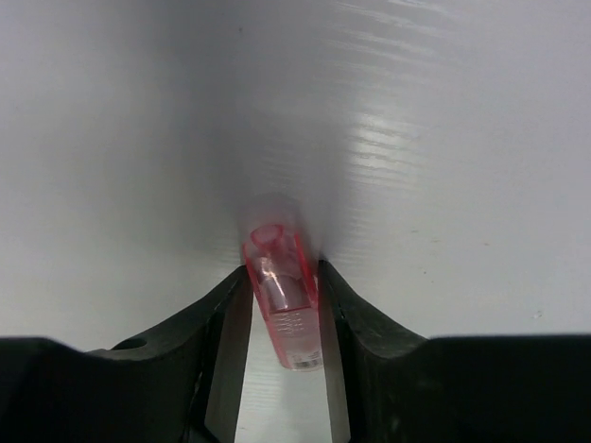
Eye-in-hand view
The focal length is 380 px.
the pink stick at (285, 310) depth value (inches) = 5.5
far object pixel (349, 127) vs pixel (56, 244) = pixel (56, 244)
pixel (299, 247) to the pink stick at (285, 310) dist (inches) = 1.0
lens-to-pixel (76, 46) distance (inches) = 3.7
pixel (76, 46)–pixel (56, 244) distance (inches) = 3.1
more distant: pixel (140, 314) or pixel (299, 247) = pixel (140, 314)
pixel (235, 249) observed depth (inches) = 5.6
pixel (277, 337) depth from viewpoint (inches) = 5.9
